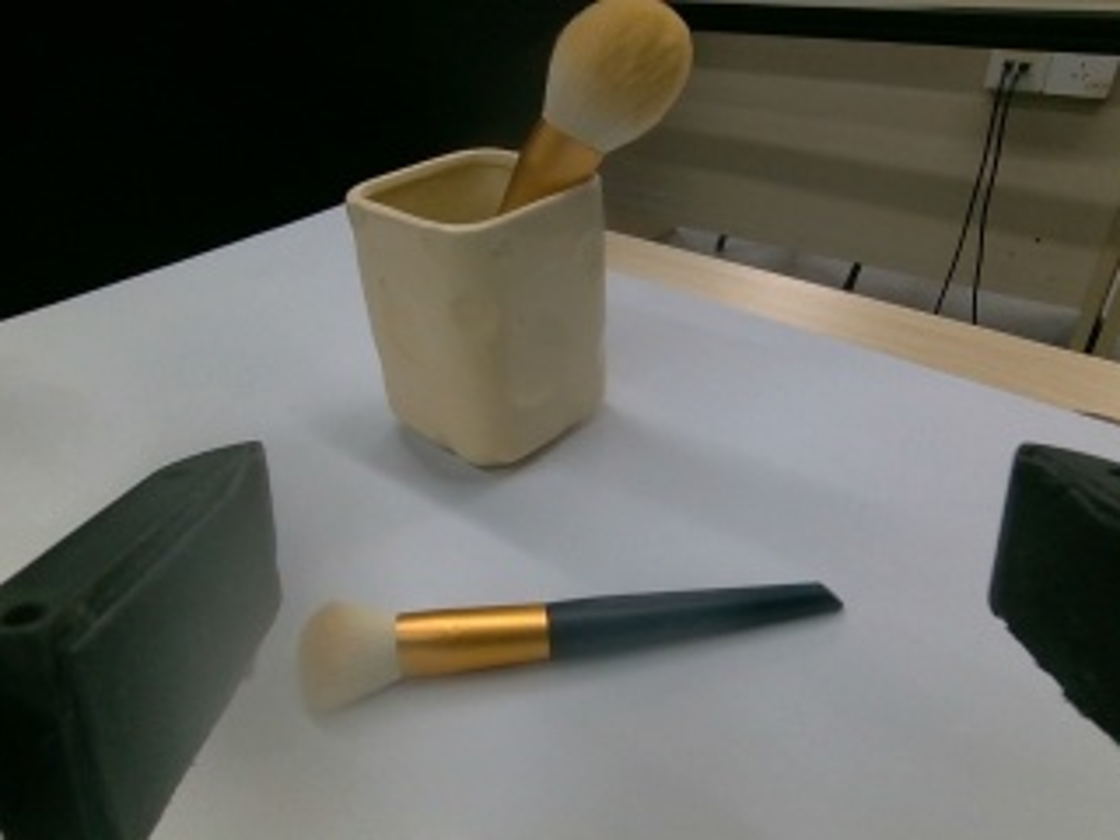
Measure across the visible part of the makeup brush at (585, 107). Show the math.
Physical size ≈ 3.8 cm
Edges: (546, 94), (648, 129)
Apparent size = √((648 - 546)² + (129 - 94)²) = 108 px
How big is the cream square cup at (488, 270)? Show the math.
Physical size ≈ 13.6 cm
Edges: (464, 150), (527, 455)
Apparent size = √((527 - 464)² + (455 - 150)²) = 311 px
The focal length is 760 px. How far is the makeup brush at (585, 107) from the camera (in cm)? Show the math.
Depth = focal length × physical size / apparent size = 760 × 3.8 / 108 = 26.7 cm
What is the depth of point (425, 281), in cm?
27.2
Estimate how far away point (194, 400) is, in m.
0.38
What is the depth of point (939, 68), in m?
1.23
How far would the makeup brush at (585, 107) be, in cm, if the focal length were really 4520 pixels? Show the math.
Depth = focal length × physical size / apparent size = 4520 × 3.8 / 108 = 159.0 cm
